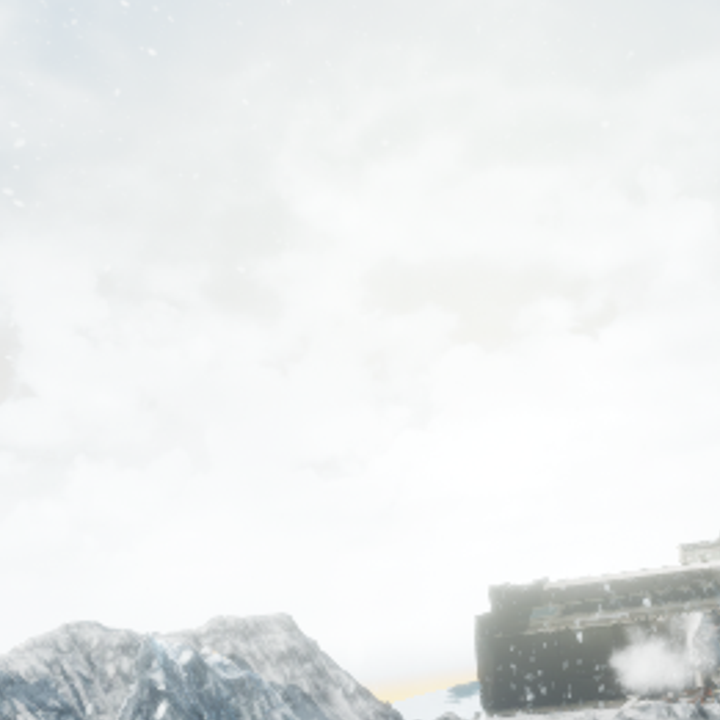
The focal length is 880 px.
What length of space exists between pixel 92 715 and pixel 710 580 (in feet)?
73.9

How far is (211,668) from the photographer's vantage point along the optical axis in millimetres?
30262

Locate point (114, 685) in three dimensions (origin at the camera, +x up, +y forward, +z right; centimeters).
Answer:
(-1055, 3052, -756)

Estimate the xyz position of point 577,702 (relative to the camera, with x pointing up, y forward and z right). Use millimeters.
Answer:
(-13172, 33743, 8589)

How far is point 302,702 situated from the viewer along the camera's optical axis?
106ft

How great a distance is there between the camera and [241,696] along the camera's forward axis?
1165 inches

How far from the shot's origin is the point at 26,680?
2918 centimetres

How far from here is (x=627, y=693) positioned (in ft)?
108

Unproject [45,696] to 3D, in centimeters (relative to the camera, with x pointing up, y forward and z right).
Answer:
(-1010, 2859, -906)

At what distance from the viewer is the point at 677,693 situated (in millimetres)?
31260

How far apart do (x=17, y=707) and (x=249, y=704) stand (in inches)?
261

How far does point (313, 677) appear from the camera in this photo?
33476 millimetres

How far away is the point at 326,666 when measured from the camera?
34550 mm

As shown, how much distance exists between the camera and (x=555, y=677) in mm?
34392
